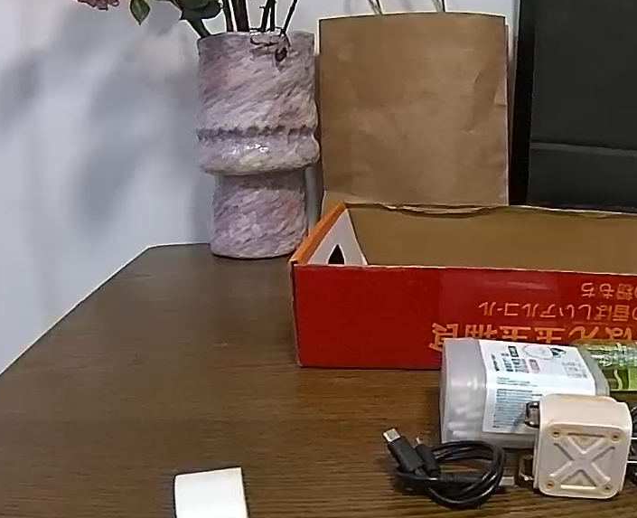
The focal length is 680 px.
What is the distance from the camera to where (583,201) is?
0.67 metres

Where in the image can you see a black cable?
[447, 472]

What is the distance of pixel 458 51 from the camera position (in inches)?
27.71

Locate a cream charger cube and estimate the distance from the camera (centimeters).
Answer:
(579, 459), 27.6 centimeters

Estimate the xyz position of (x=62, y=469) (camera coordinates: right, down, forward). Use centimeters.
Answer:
(-14.4, 10.7, 33.9)

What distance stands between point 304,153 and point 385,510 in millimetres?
484

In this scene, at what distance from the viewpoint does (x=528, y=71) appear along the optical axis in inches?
26.74

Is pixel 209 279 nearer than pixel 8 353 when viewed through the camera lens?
Yes

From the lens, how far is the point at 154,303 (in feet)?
1.99

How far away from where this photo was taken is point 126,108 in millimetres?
823

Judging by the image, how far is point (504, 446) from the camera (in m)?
0.32

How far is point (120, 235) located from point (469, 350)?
2.044 feet

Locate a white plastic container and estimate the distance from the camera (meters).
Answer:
(506,386), 0.313 meters

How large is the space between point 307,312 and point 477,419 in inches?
5.87

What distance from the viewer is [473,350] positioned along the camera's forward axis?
0.35m

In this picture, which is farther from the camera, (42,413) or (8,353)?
(8,353)

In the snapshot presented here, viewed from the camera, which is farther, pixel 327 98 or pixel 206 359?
pixel 327 98

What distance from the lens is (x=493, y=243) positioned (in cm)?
62.6

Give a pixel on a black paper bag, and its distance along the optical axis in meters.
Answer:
[633,87], 0.639 meters

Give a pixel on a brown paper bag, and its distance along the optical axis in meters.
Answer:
(413,107), 0.719 meters

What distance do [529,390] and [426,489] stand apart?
71mm

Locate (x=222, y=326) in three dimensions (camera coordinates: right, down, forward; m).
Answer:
(-0.076, 0.052, 0.532)

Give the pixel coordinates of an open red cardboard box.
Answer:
(533, 315)
